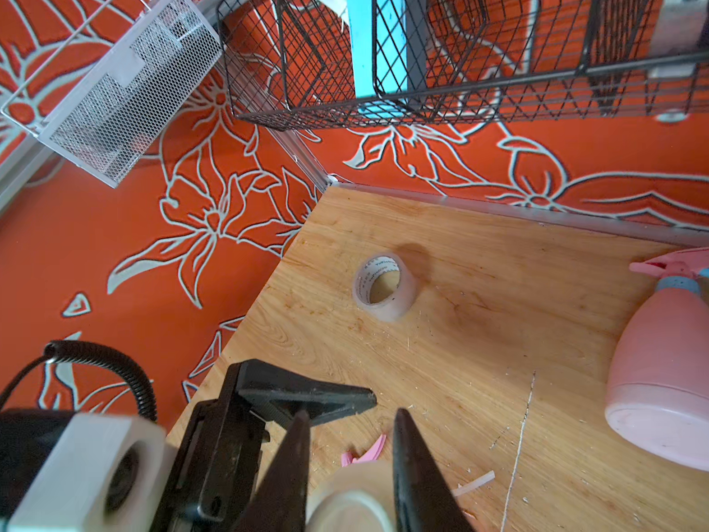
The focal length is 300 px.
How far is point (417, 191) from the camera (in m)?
0.601
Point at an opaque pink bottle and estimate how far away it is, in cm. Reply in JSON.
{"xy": [679, 375], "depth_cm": 22.3}
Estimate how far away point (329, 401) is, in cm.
17.9
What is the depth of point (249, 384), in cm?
17.9
